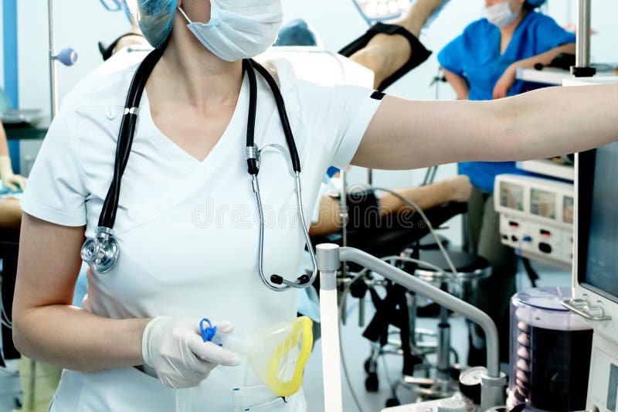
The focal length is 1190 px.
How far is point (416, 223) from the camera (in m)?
3.062
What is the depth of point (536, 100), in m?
1.592
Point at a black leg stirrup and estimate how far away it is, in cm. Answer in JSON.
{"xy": [391, 30], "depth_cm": 306.5}
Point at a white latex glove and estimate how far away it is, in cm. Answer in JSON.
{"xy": [182, 352], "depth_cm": 152.9}
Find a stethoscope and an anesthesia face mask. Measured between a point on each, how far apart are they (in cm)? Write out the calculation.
Stethoscope: pixel (104, 233), depth ~ 158.2 cm
Anesthesia face mask: pixel (271, 352), depth ~ 154.6 cm
Offset across the image ~ 27.1 cm
Depth offset = 158.2 - 154.6 = 3.6 cm
Straight-line distance = sqrt(offset across the image**2 + depth offset**2) = sqrt(27.1**2 + 3.6**2) = 27.3 cm
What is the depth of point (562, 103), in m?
1.571
